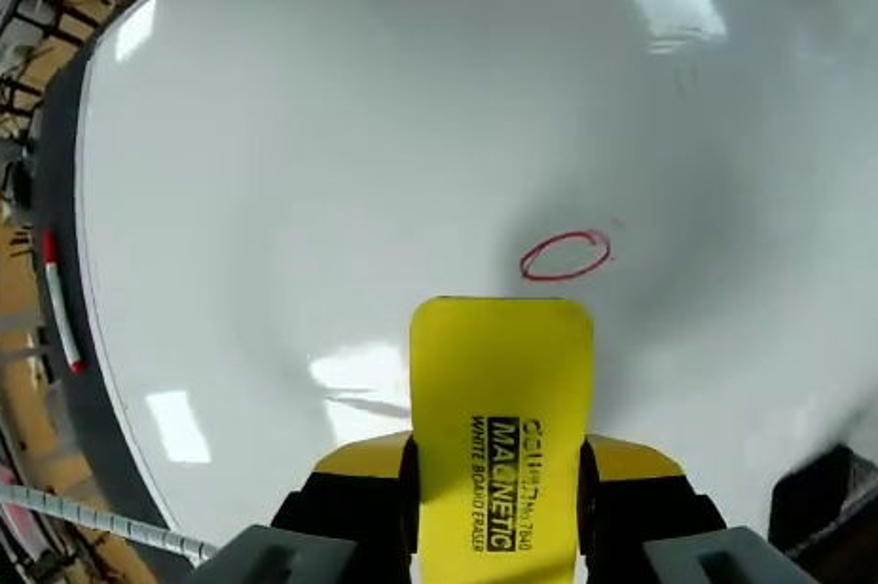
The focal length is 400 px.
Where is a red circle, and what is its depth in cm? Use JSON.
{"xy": [592, 237], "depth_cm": 17.9}
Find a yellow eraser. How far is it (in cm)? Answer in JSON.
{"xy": [499, 366], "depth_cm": 9.3}
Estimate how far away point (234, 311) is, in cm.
18.5
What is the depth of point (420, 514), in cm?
8.8
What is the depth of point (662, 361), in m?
0.18
